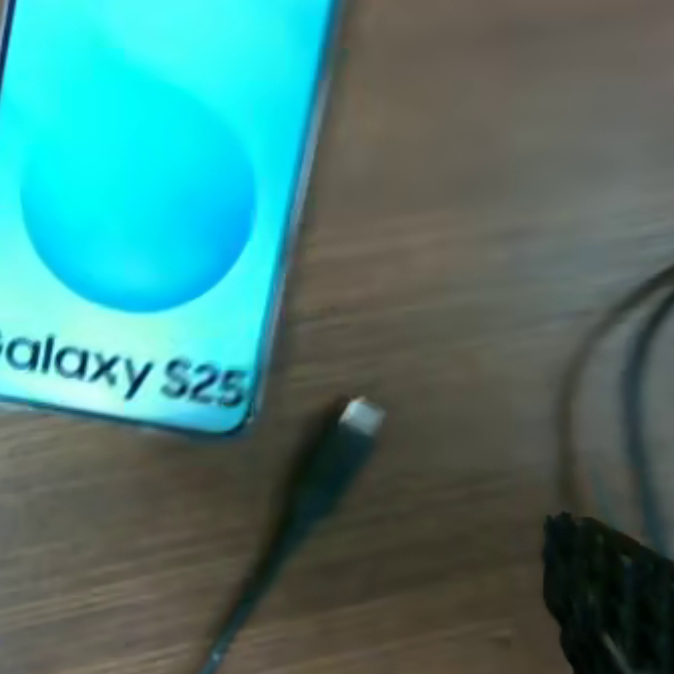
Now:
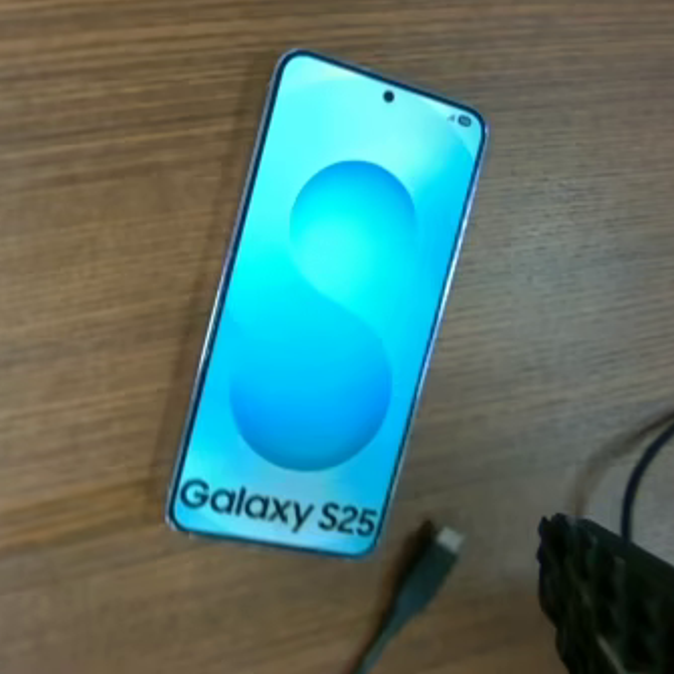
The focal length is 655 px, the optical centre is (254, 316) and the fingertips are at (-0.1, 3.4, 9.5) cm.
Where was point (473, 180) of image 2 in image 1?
out of view
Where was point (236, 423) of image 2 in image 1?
[33, 247]
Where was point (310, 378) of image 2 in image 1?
[133, 185]
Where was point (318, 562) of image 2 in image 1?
[181, 447]
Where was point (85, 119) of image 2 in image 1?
out of view
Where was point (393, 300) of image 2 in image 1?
[247, 76]
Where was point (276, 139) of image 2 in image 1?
out of view
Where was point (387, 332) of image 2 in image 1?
[241, 121]
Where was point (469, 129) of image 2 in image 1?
out of view
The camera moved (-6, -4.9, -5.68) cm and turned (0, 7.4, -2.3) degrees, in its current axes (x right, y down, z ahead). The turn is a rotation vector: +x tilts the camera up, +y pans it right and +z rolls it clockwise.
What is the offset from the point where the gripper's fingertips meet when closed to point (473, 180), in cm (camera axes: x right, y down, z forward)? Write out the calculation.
Same point in image 1: out of view, so can't triangulate
Depth ~ 20.1 cm
Right of the camera = (x - centre x) * depth / focal length = (473 - 254) * 20.1 / 655 = 6.7 cm
Down from the camera = (y - centre y) * depth / focal length = (180 - 316) * 20.1 / 655 = -4.2 cm
From the fingertips = (right, down, depth) - fingertips = (6.7, -4.2, 20.1) - (-0.1, 3.4, 9.5) = (6.8, -7.6, 10.6) cm
Between the fingers? no
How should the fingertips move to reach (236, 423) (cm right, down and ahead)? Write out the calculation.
Same point in image 1: (33, 247)
Lens distortion: small
Corrected for the turn = (33, 247) rotated by (0, -7.4, 2.3) degrees = (-63, 232)
Parallax in x = -63 - 236 = -299 px
Pixels from centre = -63 - 254 = -317 px
Depth = (focal length * move right - pixels from centre * move ahead) / parallax = (655 * (-6) - (-317) * (-5.68)) / (-299) = (-3930 - 1800.56) / (-299) = -5730.56 / (-299) = 19.2 cm
Right of the camera = (x - centre x) * depth / focal length = (236 - 254) * 19.2 / 655 = -0.5 cm
Down from the camera = (y - centre y) * depth / focal length = (423 - 316) * 19.2 / 655 = 3.1 cm
From the fingertips = (right, down, depth) - fingertips = (-0.5, 3.1, 19.2) - (-0.1, 3.4, 9.5) = (-0.4, -0.3, 9.7) cm
Between the fingers? no
